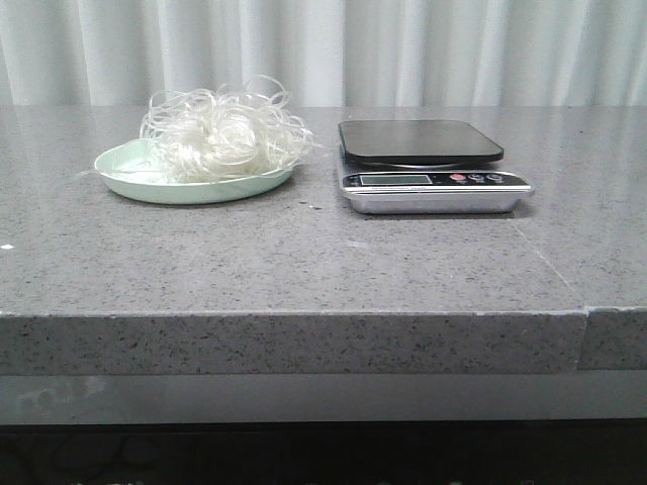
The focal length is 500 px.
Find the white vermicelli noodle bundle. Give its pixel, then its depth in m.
(246, 128), 0.396 m
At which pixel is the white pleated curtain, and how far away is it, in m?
(54, 53), 0.860 m
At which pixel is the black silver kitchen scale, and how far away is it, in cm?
(391, 167), 42.0 cm
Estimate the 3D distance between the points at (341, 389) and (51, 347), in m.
0.162
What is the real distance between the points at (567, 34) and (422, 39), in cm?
23.7
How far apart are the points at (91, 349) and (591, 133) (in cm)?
93.9
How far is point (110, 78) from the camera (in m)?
0.837
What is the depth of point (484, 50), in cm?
81.5
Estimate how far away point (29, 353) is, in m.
0.266
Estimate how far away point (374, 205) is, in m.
0.364
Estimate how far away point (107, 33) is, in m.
0.816
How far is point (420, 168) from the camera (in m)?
0.413
